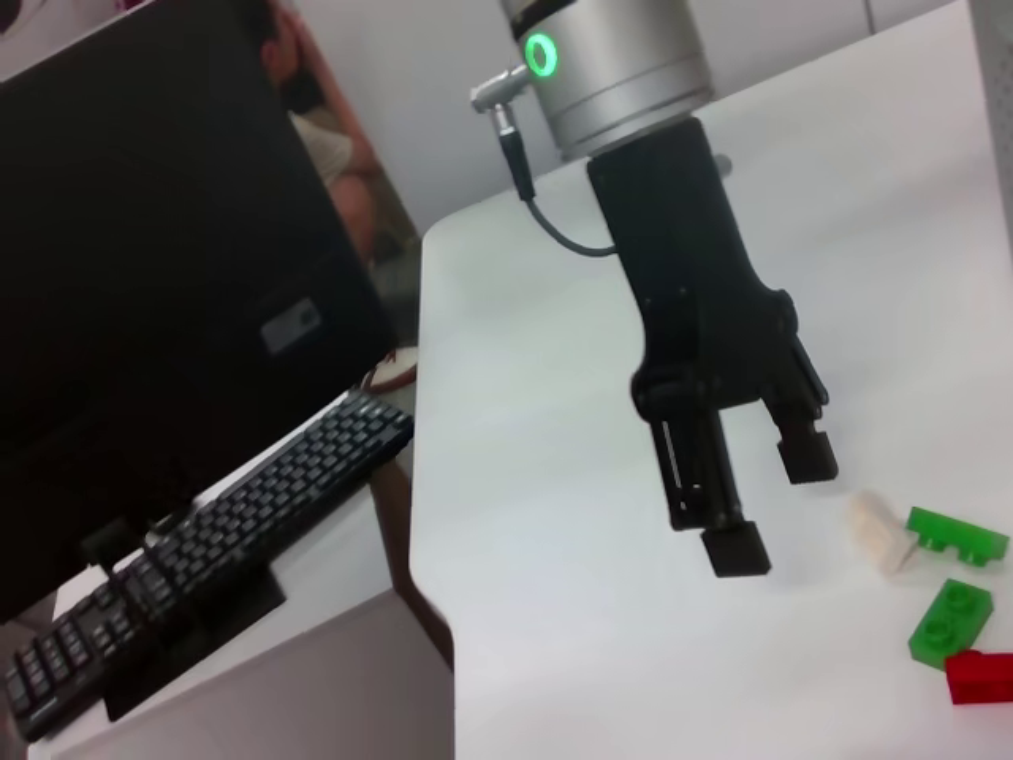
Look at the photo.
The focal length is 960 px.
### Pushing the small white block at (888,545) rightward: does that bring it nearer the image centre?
no

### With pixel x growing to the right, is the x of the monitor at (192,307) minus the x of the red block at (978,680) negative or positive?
negative

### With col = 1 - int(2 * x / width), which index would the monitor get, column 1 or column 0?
column 1

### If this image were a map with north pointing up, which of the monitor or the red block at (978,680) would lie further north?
the monitor

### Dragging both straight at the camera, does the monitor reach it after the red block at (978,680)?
yes

